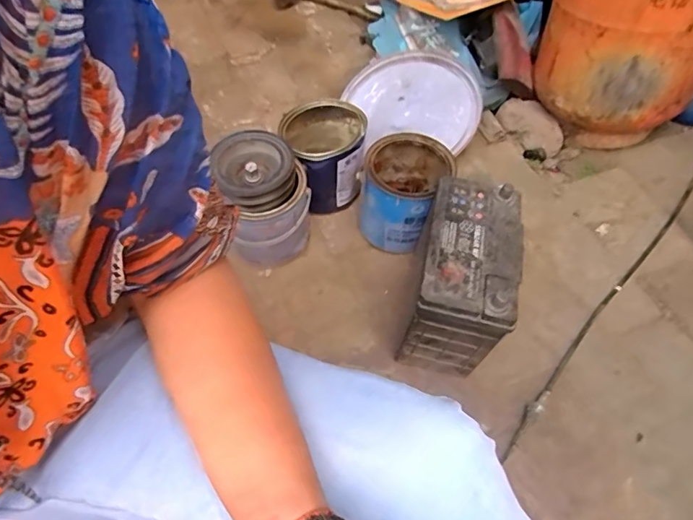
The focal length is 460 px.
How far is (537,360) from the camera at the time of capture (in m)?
0.77

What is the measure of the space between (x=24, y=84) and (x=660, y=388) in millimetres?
892

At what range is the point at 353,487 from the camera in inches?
10.84

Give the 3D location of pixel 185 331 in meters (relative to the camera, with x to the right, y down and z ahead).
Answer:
(-0.114, 0.051, 0.314)

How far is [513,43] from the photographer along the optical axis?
3.470 feet

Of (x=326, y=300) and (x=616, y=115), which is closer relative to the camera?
(x=326, y=300)

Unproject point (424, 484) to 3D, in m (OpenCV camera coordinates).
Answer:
(0.045, 0.132, 0.271)

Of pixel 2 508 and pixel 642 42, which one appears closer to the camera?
pixel 2 508

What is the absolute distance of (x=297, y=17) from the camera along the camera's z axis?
1.39 m

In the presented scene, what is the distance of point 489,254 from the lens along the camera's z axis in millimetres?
642

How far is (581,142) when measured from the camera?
1084 millimetres

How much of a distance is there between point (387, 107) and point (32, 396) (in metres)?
0.93

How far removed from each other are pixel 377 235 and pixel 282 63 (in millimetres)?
660

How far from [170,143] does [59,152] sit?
0.185 ft

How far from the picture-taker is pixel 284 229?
2.531 feet

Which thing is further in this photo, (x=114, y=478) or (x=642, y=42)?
(x=642, y=42)

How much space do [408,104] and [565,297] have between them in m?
0.51

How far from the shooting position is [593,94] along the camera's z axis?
0.96 metres

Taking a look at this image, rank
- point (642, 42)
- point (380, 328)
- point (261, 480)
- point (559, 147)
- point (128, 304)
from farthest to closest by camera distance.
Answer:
point (559, 147) → point (642, 42) → point (380, 328) → point (128, 304) → point (261, 480)

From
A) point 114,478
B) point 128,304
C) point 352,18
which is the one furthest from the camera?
point 352,18

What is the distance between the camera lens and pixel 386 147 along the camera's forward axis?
88.6 cm

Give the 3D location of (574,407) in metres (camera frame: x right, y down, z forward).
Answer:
(0.342, 0.224, 0.718)

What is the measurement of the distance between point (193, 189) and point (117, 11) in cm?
10.6
